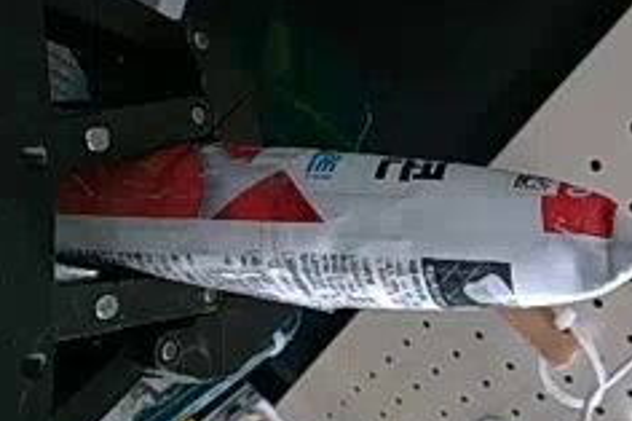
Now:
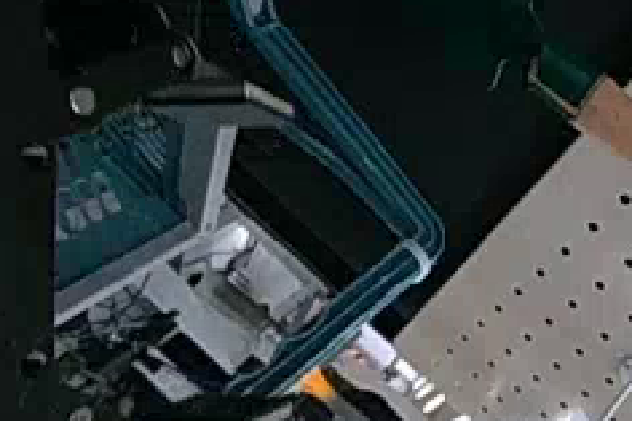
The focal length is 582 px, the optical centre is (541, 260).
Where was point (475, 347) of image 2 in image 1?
[353, 411]
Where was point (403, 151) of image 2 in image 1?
hidden
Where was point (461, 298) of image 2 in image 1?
[338, 366]
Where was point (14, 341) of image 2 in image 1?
on the gripper
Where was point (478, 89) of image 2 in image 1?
hidden
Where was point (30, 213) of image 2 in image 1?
on the gripper
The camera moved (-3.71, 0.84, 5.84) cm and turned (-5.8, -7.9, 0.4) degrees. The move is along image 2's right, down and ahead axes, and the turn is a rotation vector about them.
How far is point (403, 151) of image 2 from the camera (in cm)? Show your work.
Match in image 1: hidden, so can't triangulate
Depth ≈ 39.0 cm
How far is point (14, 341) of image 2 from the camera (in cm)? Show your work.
Match in image 1: it moves with the camera, so can't triangulate
Depth ≈ 7.7 cm
